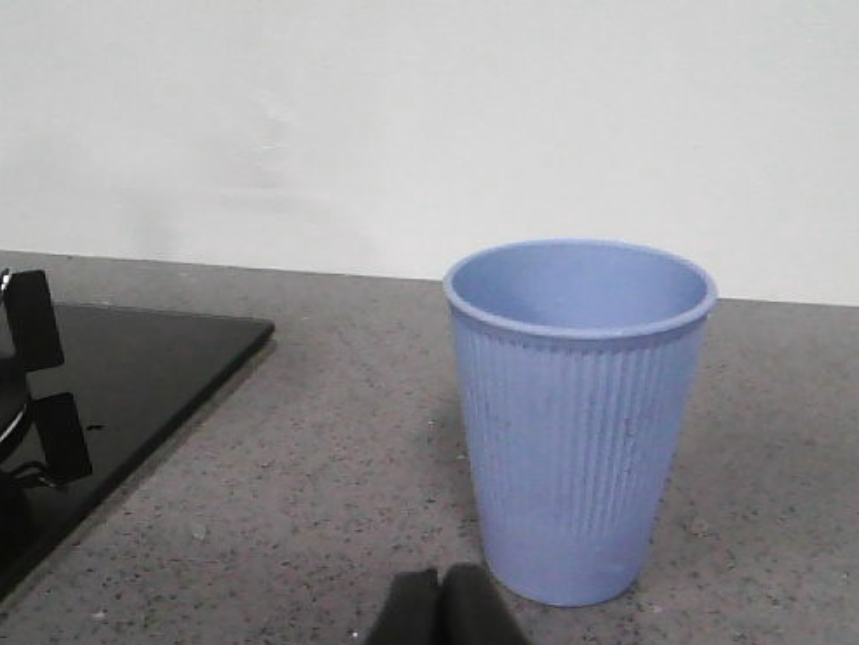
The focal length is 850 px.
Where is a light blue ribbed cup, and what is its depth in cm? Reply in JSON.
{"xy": [575, 382], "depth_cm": 23.5}
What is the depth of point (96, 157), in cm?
58.1
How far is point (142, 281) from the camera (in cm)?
57.4
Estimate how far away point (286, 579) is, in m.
0.303
